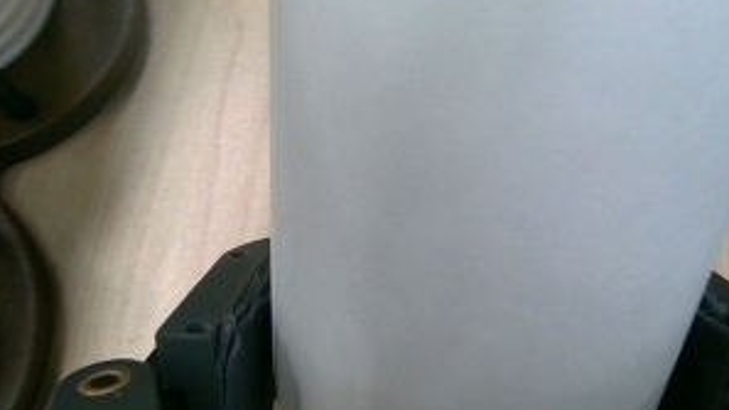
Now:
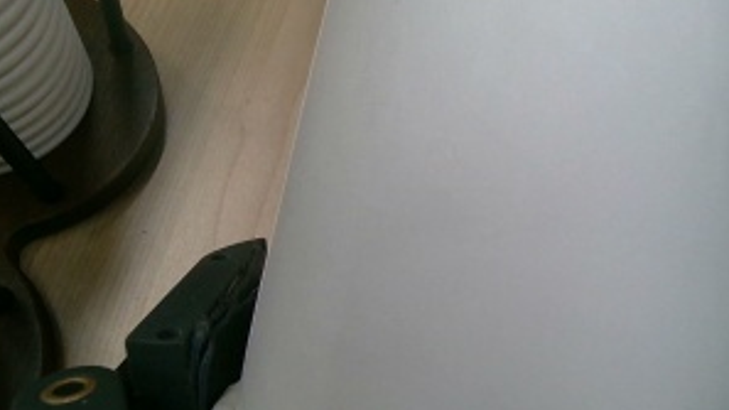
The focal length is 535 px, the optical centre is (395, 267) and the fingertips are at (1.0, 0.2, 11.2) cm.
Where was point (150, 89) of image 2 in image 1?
out of view
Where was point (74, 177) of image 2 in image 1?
[47, 89]
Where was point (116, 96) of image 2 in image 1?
out of view
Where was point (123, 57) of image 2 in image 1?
out of view
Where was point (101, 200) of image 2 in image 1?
[83, 114]
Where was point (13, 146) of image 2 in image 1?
out of view
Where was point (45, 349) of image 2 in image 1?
[37, 288]
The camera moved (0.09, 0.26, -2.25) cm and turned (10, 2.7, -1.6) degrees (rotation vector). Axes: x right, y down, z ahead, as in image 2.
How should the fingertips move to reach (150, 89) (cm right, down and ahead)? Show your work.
Same point in image 1: out of view, so can't triangulate
Depth ≈ 19.4 cm
Right of the camera = (x − centre x) × depth ÷ focal length = (150 − 395) × 19.4 ÷ 535 = -8.9 cm
Down from the camera = (y − centre y) × depth ÷ focal length = (89 − 267) × 19.4 ÷ 535 = -6.5 cm
Offset = (right, down, depth) − fingertips = (-8.9, -6.5, 19.4) − (1.0, 0.2, 11.2) = (-9.9, -6.7, 8.2) cm
Between the fingers? no
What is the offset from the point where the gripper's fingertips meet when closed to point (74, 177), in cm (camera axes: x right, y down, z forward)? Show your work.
Same point in image 1: (47, 89)
Lens distortion: small
Without the rotation = (47, 89) rotated by (-10, -2.7, 1.6) degrees = (30, 174)
Shift in x = 30 − 74 = -44 px
Pixels from centre = 30 − 395 = -365 px
Depth = (focal length × move right − pixels from centre × move ahead) ÷ shift = (535 × 0.09 − (-365) × (-2.25)) ÷ (-44) = (48.15 − 821.25) ÷ (-44) = -773.1 ÷ (-44) = 17.6 cm
Right of the camera = (x − centre x) × depth ÷ focal length = (74 − 395) × 17.6 ÷ 535 = -10.6 cm
Down from the camera = (y − centre y) × depth ÷ focal length = (177 − 267) × 17.6 ÷ 535 = -3.0 cm
Offset = (right, down, depth) − fingertips = (-10.6, -3.0, 17.6) − (1.0, 0.2, 11.2) = (-11.6, -3.2, 6.4) cm
Between the fingers? no
